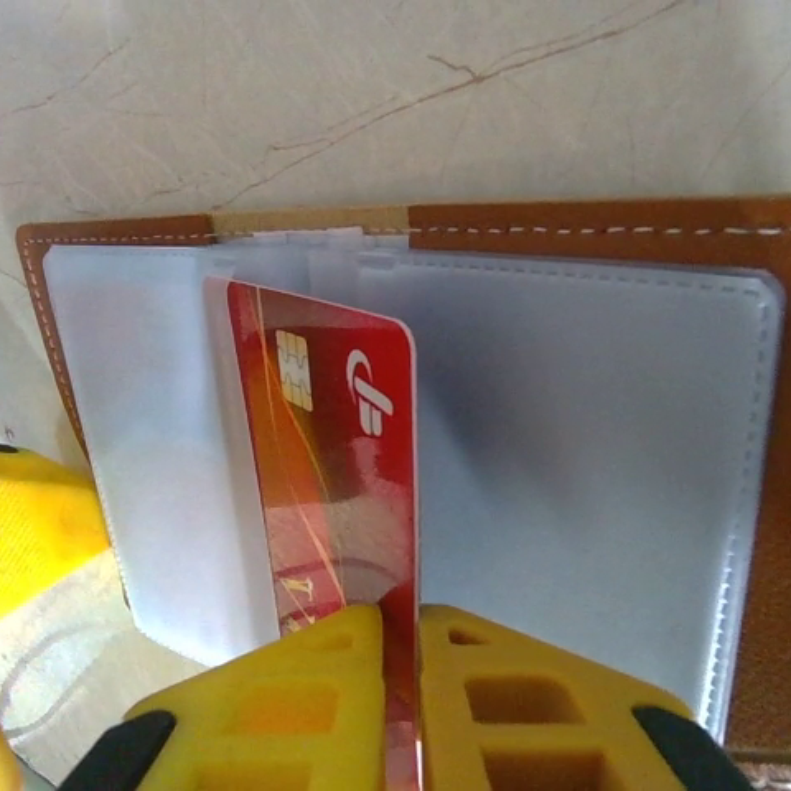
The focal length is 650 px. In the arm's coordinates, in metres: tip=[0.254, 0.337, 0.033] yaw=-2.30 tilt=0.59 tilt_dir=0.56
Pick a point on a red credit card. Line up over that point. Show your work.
Red credit card: at (327, 369)
Where the gripper would land: (458, 583)
Error right in the picture ~ -0.011 m
Error up in the picture ~ 0.038 m
Picture right, in the arm's axes = (cos(yaw), sin(yaw)) = (cos(-2.30), sin(-2.30)) = (-0.666, -0.746)
Picture up, in the arm's axes = (-sin(yaw), cos(yaw)) = (0.746, -0.666)
Move = error right * picture right + error up * picture up = -0.011 * (-0.666, -0.746) + 0.038 * (0.746, -0.666) = (0.036, -0.017) m
Goal = tip + move = (0.254, 0.337) + (0.036, -0.017) = (0.290, 0.320) m
Distance to move = sqrt(0.036**2 + (-0.017)**2) = 0.040 m
Lined up before moving (within 0.02 m)? 0.040 >= 0.02, so no
